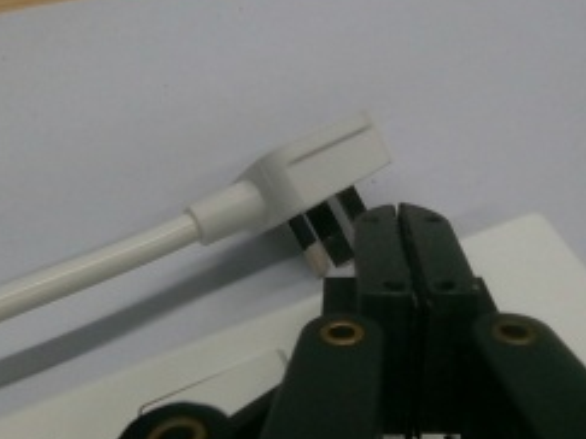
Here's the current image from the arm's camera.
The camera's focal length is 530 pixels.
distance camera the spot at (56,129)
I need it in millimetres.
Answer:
Maybe 175 mm.
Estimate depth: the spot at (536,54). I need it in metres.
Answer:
Approximately 0.21 m.
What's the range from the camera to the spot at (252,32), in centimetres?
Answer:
21 cm or so.
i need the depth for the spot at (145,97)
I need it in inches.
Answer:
Roughly 7 in from the viewpoint.
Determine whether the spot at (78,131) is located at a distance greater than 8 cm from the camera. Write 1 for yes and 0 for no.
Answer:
1
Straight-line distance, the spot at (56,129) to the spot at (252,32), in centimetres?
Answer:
Close to 8 cm.
